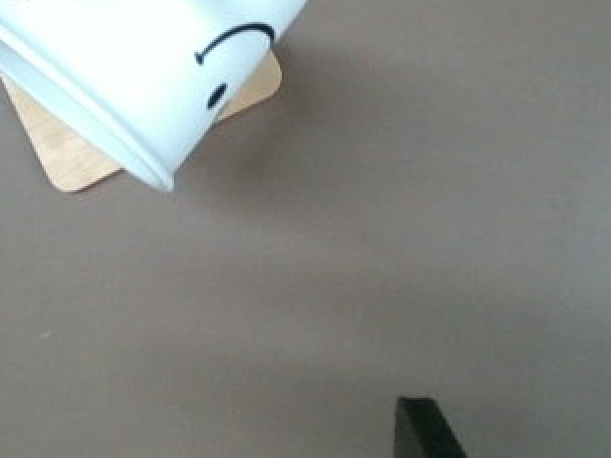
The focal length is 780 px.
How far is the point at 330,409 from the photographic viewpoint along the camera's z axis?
0.504 meters

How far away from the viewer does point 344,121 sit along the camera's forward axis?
1.629ft

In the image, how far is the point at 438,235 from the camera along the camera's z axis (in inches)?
19.91

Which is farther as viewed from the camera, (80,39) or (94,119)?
(94,119)

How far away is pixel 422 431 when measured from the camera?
0.464 feet

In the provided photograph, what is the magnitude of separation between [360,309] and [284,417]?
0.083 m

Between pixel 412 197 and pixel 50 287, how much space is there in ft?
0.777

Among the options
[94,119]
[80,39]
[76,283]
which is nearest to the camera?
[80,39]

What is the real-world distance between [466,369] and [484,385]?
1.5cm

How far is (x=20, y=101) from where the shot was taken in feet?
1.537

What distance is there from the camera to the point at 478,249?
0.508 metres

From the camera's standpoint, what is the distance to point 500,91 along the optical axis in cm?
50.5

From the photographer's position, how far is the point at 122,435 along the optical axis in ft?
1.616

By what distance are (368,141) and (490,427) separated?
19.4 cm

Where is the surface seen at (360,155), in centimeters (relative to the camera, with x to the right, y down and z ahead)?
(3.4, -4.8, 49.9)

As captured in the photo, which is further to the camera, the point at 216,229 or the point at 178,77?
the point at 216,229

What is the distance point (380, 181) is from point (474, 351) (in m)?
0.121

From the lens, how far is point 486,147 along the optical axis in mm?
506

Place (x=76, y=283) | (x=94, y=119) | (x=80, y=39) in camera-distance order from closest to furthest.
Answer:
(x=80, y=39) < (x=94, y=119) < (x=76, y=283)

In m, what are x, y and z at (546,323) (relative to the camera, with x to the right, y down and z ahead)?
(0.149, 0.057, 0.514)

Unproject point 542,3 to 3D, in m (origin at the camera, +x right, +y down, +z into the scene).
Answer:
(0.152, -0.146, 0.505)

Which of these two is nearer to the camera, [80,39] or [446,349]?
[80,39]

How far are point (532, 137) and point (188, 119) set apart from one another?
13.37 inches
